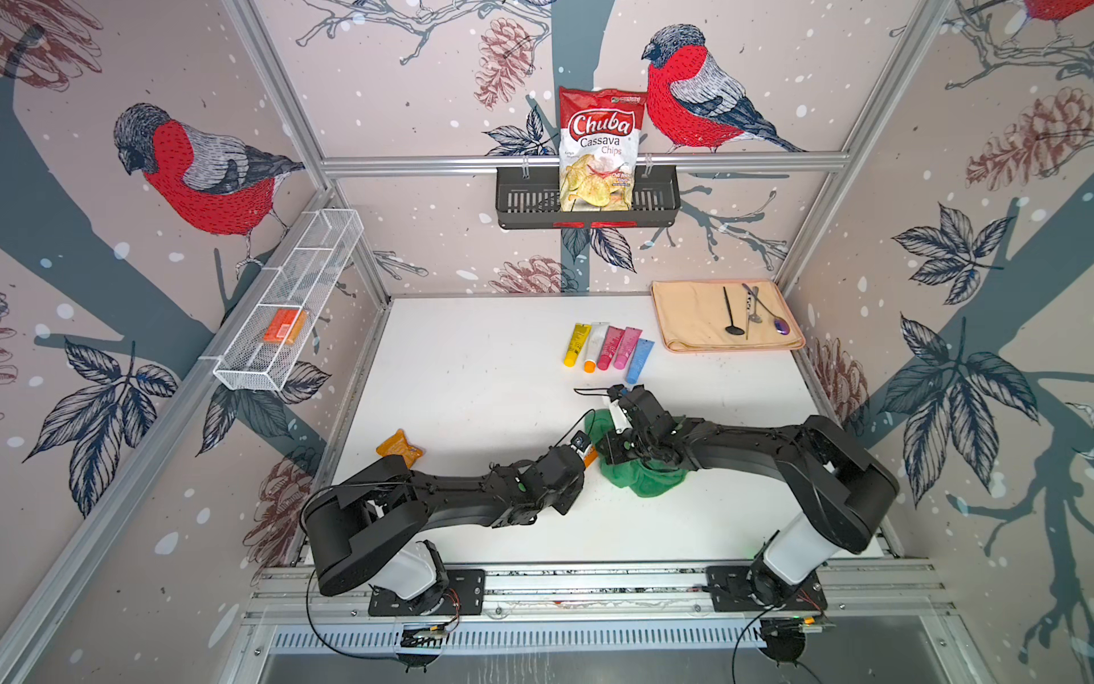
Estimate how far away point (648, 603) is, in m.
0.740
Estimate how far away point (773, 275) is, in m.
1.246
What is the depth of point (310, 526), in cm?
45.8
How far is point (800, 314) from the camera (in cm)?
116.3
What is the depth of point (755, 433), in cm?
56.7
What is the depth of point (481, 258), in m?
1.191
